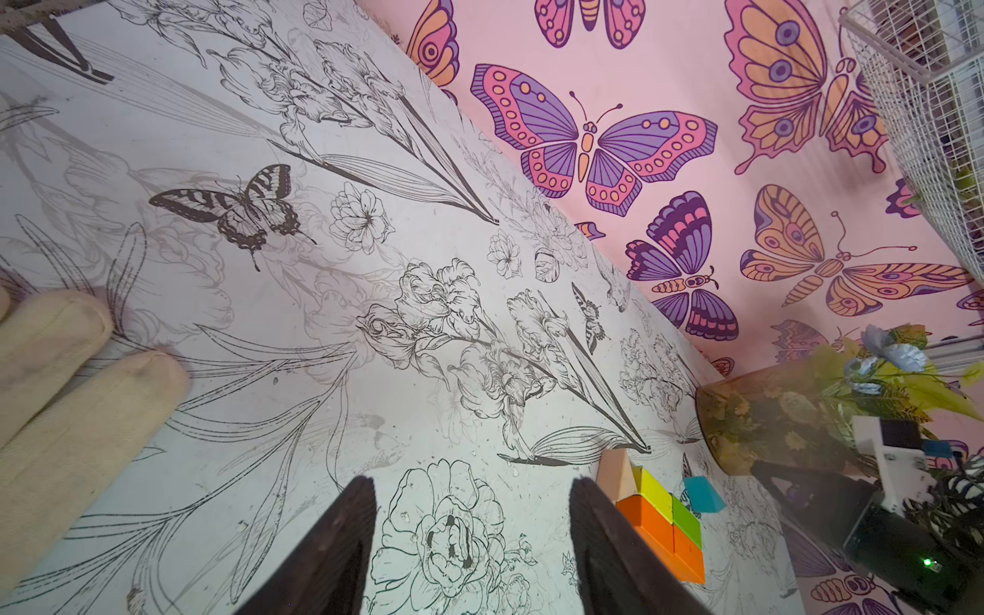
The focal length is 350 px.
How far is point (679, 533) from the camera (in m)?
0.369
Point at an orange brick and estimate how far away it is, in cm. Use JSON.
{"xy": [688, 554], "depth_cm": 36.3}
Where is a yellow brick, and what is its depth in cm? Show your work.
Pixel: (651, 490)
Edges: (632, 471), (672, 511)
Apparent size = √((672 - 632)² + (511 - 471)²) = 57 px
Real size ≈ 6.1 cm
Depth = focal length × real size / apparent size = 350 × 6.1 / 57 = 37.5 cm
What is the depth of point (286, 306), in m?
0.230
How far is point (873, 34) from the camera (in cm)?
29.1
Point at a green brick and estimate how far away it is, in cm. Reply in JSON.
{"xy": [684, 519], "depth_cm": 38.5}
